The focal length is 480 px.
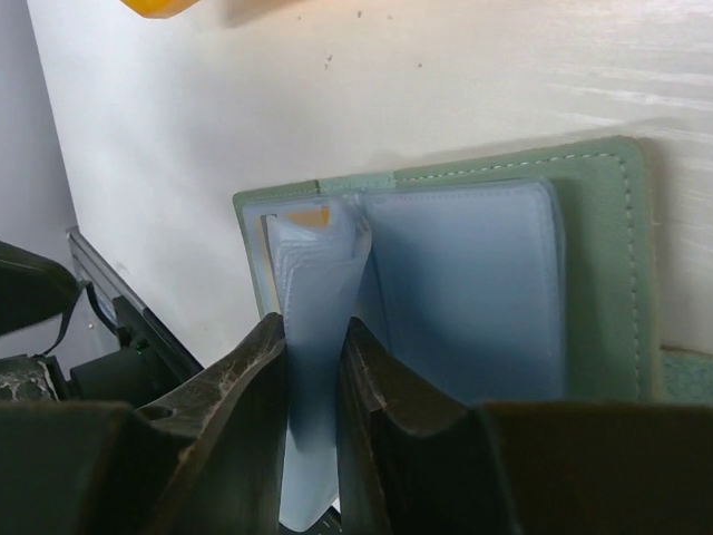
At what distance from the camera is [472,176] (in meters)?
0.120

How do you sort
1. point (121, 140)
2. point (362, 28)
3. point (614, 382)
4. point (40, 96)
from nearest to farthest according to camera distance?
1. point (614, 382)
2. point (362, 28)
3. point (121, 140)
4. point (40, 96)

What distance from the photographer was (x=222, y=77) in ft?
0.649

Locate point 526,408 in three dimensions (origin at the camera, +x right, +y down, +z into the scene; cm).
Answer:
(1.2, 1.0, 3.5)

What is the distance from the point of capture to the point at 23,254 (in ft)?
0.466

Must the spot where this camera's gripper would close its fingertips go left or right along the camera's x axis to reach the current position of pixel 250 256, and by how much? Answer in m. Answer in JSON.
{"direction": "left", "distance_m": 0.036}

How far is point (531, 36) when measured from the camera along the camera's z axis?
101 millimetres

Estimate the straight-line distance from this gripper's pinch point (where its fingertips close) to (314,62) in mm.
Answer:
83

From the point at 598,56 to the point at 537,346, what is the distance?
6.1cm

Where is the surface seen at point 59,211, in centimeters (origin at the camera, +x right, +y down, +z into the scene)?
(-35.9, -6.8, 55.2)

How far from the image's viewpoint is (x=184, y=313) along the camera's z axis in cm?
32.0

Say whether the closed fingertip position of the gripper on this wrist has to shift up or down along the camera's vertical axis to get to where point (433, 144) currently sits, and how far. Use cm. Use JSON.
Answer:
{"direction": "up", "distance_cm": 5.0}

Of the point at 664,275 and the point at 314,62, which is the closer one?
the point at 664,275

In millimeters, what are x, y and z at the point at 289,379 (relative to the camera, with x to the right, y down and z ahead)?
(-16, 27, 113)

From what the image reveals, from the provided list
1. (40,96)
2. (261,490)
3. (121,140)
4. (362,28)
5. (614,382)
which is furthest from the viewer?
(40,96)

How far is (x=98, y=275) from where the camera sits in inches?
18.71

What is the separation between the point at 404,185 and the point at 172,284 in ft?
0.770

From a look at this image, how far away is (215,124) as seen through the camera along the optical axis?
0.699 feet

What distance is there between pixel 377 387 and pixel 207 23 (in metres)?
0.177

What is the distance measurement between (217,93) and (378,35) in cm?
9.9

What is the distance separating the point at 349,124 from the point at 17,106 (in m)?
0.515

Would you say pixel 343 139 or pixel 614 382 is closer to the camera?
pixel 614 382

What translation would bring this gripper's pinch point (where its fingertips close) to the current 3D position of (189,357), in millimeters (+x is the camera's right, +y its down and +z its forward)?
(-107, 48, 192)

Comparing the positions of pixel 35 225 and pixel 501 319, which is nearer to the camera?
pixel 501 319

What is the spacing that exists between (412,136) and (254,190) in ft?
0.302

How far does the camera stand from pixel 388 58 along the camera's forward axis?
0.427ft

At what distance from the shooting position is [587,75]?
0.313 ft
